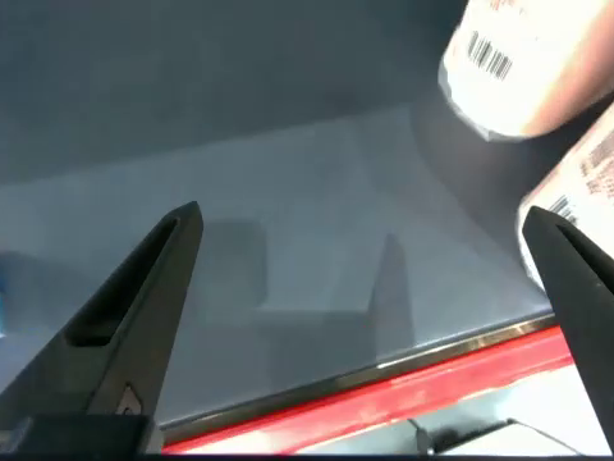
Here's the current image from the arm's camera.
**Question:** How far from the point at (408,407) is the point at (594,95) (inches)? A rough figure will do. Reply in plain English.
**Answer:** The Euclidean distance from the point at (594,95) to the point at (408,407) measures 7 inches.

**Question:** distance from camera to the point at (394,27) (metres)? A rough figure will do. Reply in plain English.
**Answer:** The camera sees the point at (394,27) at a depth of 0.27 metres.

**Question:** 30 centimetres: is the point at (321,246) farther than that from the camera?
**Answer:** Nope.

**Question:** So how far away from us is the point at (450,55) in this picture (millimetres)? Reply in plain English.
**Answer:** Seen from the camera, the point at (450,55) lies at a depth of 231 millimetres.

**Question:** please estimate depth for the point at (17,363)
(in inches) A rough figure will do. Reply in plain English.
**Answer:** Measured from the camera, the point at (17,363) is 8 inches away.

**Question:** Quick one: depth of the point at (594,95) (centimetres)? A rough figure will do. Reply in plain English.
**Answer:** The point at (594,95) lies at roughly 21 centimetres from the camera.

